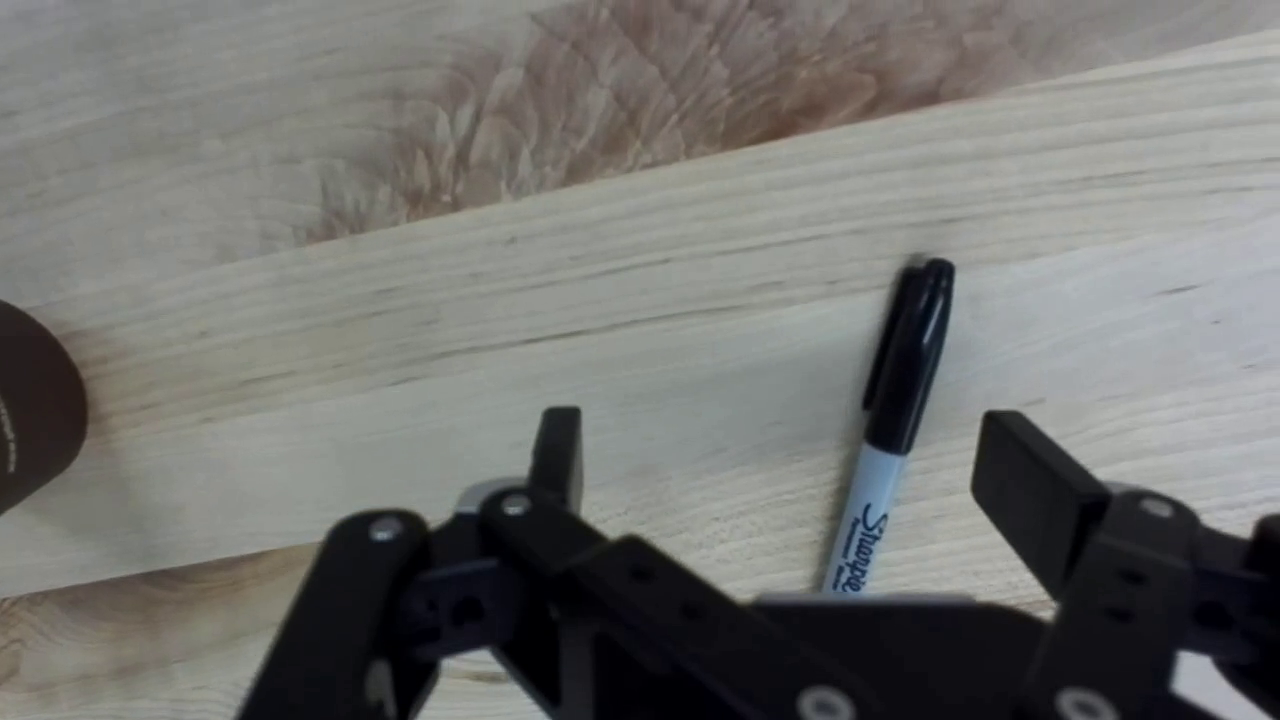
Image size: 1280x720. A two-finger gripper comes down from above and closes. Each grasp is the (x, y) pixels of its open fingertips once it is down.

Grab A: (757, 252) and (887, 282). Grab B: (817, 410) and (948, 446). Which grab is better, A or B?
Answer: B

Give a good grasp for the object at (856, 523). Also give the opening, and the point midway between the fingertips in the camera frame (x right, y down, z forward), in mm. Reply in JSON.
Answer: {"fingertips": [[820, 418], [944, 444]], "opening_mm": 35, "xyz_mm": [66, 19, 202]}

